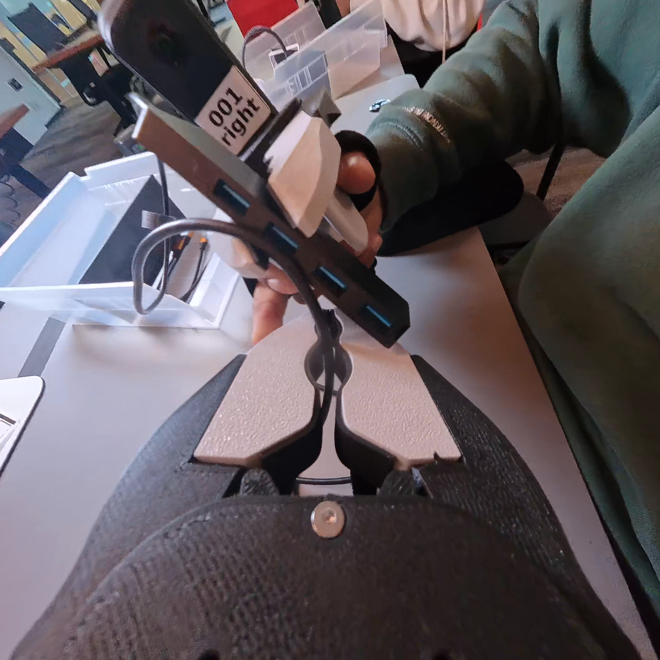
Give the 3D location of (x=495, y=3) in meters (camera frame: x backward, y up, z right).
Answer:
(-0.601, 0.708, 0.359)

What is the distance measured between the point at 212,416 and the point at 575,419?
0.23 metres

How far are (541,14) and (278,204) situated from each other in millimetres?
311

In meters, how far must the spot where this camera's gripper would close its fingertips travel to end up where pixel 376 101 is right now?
0.49

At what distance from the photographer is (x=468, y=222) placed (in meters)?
0.28

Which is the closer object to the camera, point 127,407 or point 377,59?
point 127,407

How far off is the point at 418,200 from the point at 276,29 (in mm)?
663

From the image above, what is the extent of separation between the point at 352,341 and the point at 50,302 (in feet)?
1.26

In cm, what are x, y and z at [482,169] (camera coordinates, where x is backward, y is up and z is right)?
(-28.7, 16.6, 15.8)

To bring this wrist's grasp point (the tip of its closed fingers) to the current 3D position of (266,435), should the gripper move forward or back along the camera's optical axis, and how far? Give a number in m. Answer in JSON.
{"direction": "back", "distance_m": 0.075}

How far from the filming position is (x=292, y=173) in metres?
0.09

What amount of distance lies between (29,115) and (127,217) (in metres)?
6.45

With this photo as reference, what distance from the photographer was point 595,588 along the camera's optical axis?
14.8cm

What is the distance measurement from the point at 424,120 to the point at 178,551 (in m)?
0.30

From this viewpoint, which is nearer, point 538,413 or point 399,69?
point 538,413

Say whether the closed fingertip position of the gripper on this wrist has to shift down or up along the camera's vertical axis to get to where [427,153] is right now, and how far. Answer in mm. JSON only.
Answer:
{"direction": "up", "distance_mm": 138}

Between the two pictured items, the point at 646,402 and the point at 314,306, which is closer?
the point at 314,306

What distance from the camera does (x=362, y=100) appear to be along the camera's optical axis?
0.47 m

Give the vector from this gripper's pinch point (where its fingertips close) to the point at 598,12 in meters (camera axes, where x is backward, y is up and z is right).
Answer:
(-0.043, 0.206, 0.182)

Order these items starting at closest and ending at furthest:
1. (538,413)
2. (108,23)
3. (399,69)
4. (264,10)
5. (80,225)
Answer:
(108,23) → (538,413) → (80,225) → (399,69) → (264,10)

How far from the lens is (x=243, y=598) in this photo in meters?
0.04

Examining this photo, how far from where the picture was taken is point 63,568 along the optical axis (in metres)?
0.24

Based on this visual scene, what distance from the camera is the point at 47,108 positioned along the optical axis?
442.2cm

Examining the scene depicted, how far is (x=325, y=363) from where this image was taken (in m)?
0.11

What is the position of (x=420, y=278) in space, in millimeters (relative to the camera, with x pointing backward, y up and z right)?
(-272, 50, 89)

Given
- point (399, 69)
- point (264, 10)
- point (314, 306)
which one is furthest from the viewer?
point (264, 10)

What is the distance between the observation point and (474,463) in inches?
2.48
